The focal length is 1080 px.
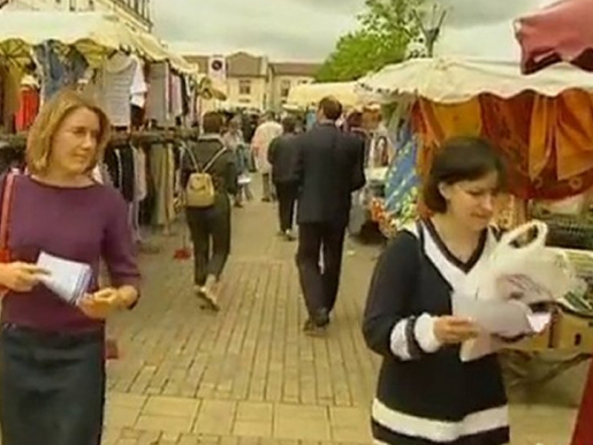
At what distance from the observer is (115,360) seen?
6.71 meters

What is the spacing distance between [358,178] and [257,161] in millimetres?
13506

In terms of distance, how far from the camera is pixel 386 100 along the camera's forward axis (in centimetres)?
801

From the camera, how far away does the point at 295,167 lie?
27.4ft

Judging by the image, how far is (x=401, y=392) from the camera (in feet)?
9.44

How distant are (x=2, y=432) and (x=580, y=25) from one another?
2.26 meters

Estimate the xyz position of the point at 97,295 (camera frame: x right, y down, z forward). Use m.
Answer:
(-0.58, 0.21, 3.14)

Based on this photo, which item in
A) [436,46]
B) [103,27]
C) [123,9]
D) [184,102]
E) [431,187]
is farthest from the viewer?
[123,9]

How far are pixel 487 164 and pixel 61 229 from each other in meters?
1.28

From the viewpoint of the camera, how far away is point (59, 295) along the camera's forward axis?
10.3 feet

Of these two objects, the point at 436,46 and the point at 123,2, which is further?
the point at 123,2

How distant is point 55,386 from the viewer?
3262 millimetres

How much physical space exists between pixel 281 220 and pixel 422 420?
38.6ft

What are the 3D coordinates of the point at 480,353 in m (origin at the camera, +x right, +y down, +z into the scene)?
(0.47, 0.33, 2.76)

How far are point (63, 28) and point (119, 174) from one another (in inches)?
112

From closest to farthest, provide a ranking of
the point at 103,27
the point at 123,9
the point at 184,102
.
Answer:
the point at 103,27, the point at 184,102, the point at 123,9

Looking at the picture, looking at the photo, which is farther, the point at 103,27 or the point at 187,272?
the point at 187,272

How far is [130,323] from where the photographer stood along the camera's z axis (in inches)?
321

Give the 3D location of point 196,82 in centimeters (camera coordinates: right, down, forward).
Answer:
(-143, -200, 1541)

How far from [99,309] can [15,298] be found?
29 cm

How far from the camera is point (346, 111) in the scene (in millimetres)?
15650

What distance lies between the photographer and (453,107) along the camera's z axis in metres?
6.94

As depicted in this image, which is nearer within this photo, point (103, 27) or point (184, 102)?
point (103, 27)
